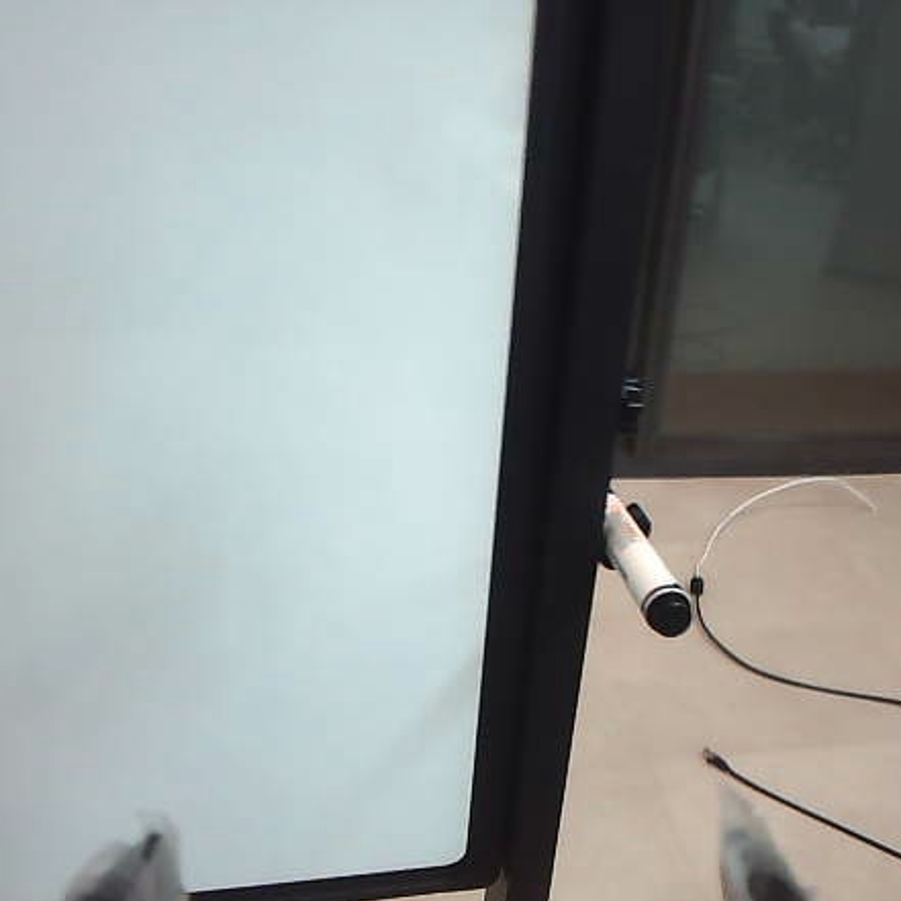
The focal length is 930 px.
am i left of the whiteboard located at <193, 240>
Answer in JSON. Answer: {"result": false}
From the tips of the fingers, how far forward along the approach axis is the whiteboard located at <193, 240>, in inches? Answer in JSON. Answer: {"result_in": 7.7}
